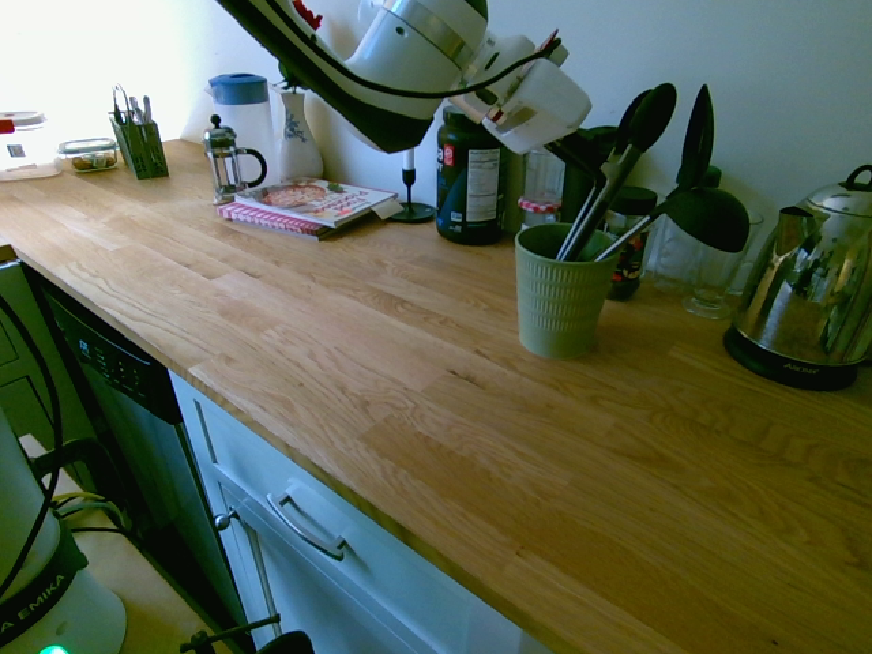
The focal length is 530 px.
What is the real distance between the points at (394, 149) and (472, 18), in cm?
13.5
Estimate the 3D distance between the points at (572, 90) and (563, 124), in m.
0.033
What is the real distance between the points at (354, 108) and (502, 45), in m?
0.188
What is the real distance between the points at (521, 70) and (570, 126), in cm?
7.4
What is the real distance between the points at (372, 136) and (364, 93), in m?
0.040
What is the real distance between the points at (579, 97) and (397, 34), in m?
0.190
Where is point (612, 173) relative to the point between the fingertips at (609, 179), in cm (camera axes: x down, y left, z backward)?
-0.4, 0.0, 0.9
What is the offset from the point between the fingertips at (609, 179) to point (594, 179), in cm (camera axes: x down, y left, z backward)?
0.0, 1.9, 0.0
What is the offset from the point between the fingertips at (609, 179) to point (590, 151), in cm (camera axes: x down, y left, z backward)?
-2.5, 3.1, 2.6
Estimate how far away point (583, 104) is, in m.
0.535
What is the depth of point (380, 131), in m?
0.504
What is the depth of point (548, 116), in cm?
53.8
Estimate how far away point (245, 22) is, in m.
0.406
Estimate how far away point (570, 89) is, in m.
0.532
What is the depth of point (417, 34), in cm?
47.6
